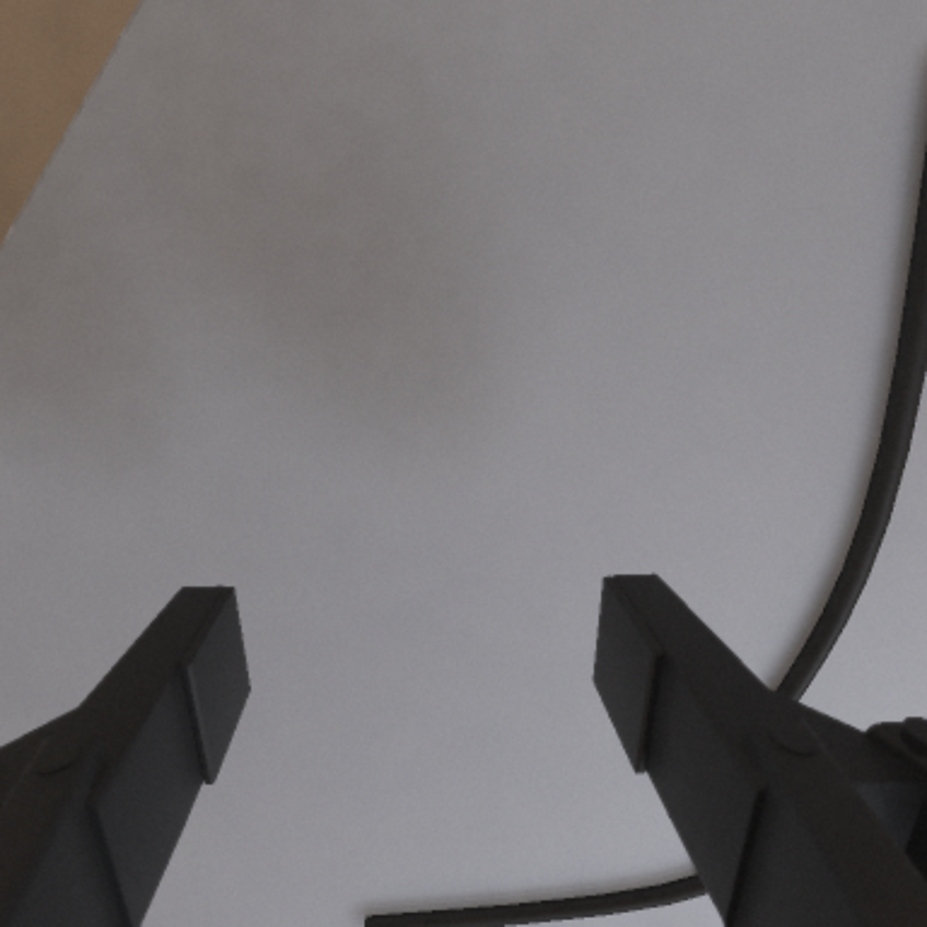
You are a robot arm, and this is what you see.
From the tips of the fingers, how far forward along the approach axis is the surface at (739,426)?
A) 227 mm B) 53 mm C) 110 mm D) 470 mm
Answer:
B)
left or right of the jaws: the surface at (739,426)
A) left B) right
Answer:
B)
